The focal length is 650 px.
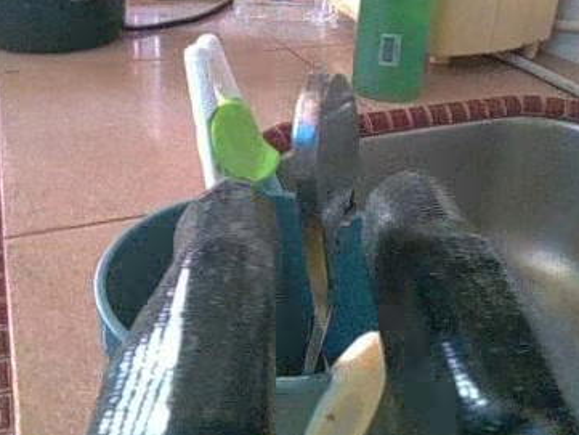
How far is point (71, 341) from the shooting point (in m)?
0.28

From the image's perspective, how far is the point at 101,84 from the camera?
21.63 inches

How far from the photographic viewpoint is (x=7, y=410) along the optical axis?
24.8 centimetres

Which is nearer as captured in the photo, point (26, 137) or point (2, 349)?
point (2, 349)

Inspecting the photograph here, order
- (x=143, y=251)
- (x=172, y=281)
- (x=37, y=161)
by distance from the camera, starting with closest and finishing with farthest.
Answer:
(x=172, y=281), (x=143, y=251), (x=37, y=161)

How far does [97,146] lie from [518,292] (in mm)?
407

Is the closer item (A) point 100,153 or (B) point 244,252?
(B) point 244,252

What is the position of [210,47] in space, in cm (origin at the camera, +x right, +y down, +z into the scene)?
(-2.5, -5.5, 20.6)

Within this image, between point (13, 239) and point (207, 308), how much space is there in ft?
1.01

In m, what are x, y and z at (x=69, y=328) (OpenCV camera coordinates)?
(-0.097, 0.048, 0.287)

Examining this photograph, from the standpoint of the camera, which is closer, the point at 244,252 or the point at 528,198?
the point at 244,252

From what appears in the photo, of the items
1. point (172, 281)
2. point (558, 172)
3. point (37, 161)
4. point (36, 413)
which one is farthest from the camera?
point (558, 172)

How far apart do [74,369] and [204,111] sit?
13.0 cm

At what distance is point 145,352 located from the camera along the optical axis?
62 mm

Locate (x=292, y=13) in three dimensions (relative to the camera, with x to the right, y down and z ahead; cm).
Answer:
(0.4, -21.8, 67.7)

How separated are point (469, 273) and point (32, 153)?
0.41 meters

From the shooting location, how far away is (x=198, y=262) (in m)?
0.07

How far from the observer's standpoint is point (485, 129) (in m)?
0.54

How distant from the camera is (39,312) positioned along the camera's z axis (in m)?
0.29

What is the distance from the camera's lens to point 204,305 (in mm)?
66

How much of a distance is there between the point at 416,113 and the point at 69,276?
31.2cm

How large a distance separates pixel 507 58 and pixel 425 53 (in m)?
0.14

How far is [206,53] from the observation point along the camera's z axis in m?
0.20
